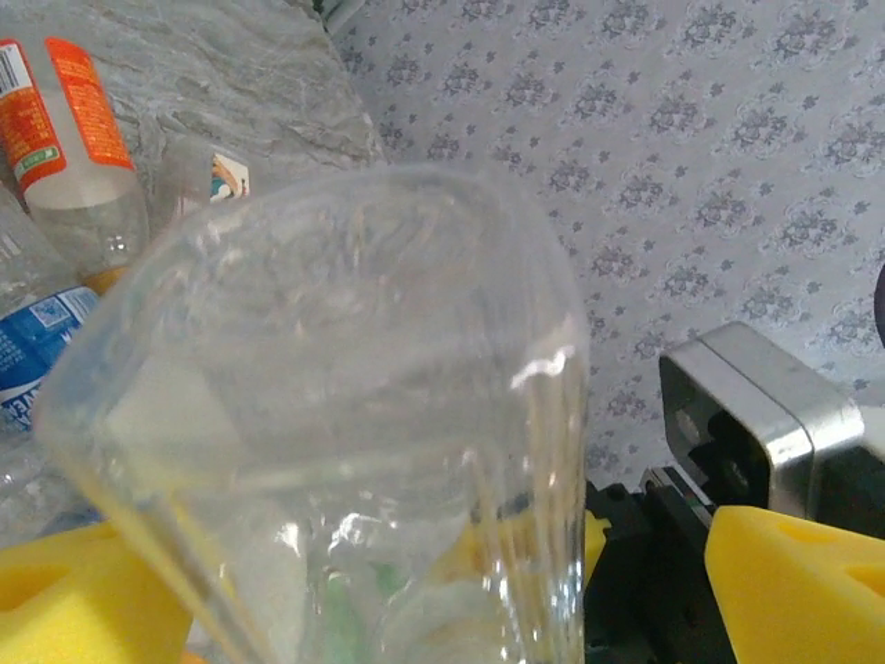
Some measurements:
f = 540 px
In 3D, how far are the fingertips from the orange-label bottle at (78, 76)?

34.6cm

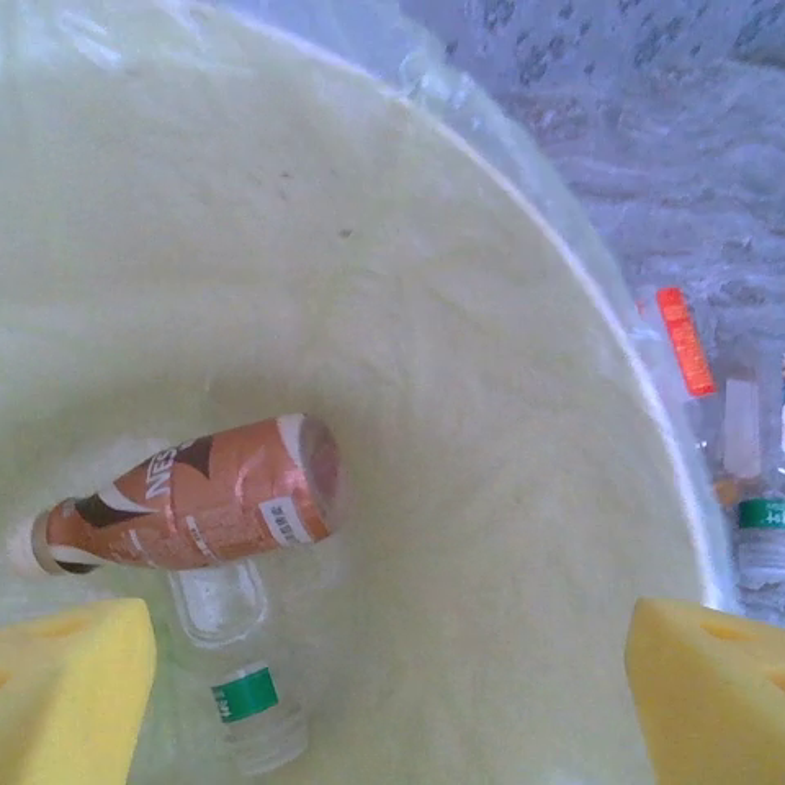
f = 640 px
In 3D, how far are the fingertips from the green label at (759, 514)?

41.3cm

